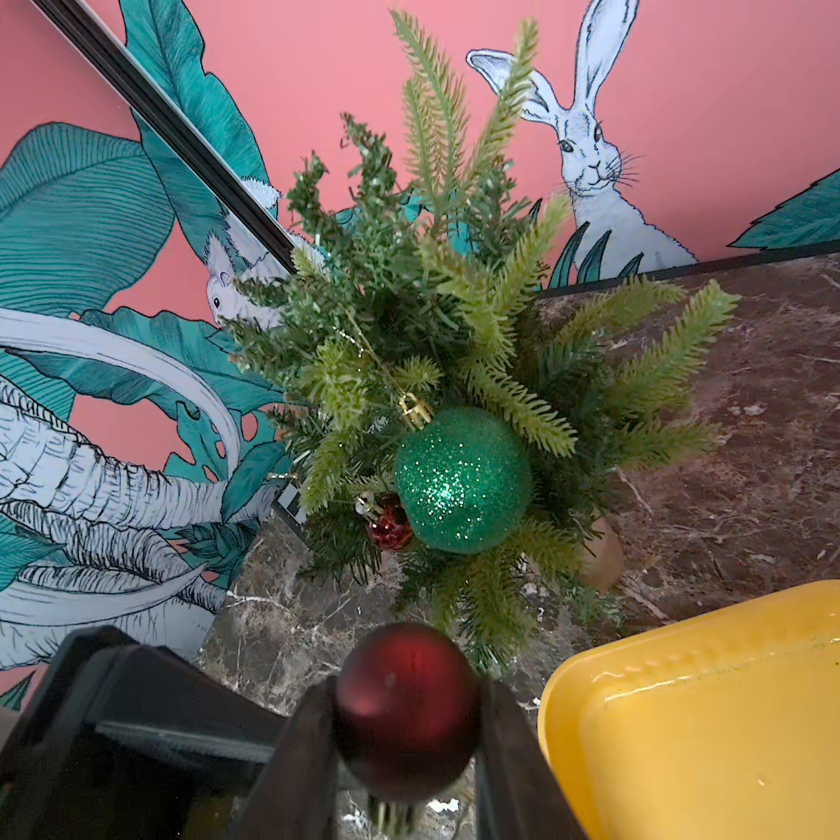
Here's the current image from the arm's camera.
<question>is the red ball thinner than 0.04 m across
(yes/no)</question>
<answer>Yes.</answer>
